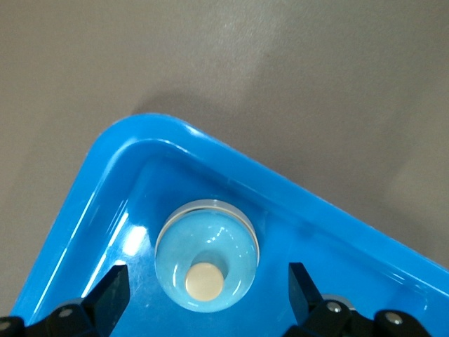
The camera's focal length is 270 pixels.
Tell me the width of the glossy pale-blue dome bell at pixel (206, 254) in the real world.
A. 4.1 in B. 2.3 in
B

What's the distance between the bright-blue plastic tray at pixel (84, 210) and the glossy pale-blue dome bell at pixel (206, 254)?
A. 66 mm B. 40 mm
A

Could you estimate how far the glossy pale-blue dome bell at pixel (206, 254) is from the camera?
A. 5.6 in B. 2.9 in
A

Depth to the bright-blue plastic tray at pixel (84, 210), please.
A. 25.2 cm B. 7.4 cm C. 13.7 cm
C

